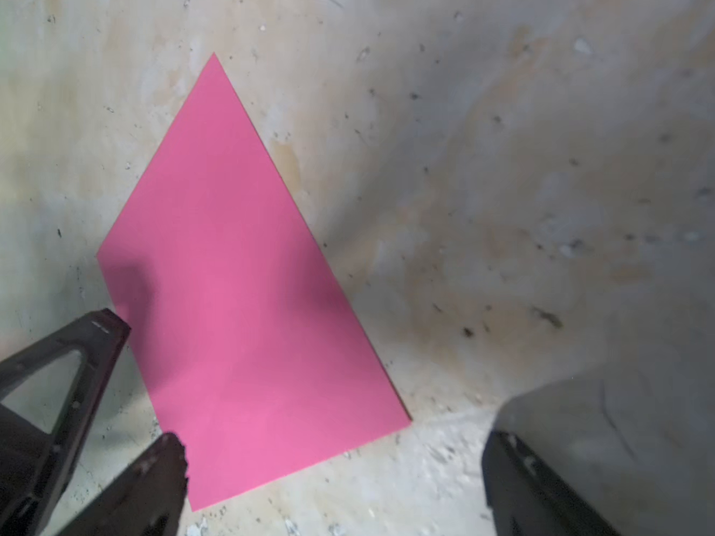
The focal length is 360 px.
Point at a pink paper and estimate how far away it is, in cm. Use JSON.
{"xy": [268, 385], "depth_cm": 14.5}
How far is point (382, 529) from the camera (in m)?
0.12
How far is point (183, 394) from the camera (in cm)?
18.1
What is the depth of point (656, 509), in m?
0.08
